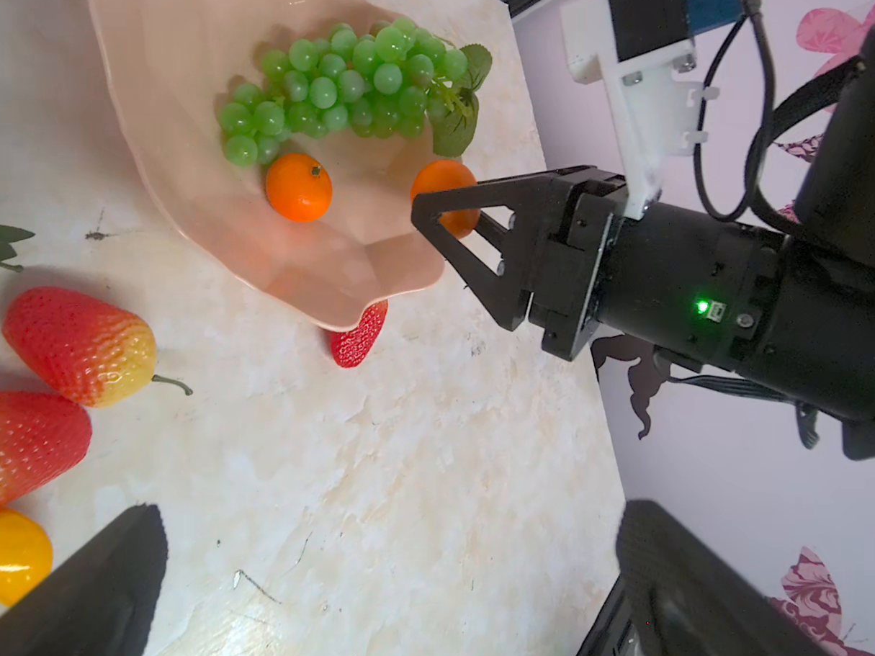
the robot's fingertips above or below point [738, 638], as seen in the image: above
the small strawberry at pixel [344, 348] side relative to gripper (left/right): left
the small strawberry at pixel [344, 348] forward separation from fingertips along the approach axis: 7.7 inches
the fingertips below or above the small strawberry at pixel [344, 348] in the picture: below
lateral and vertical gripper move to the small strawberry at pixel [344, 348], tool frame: left 1.0 inches; down 4.0 inches
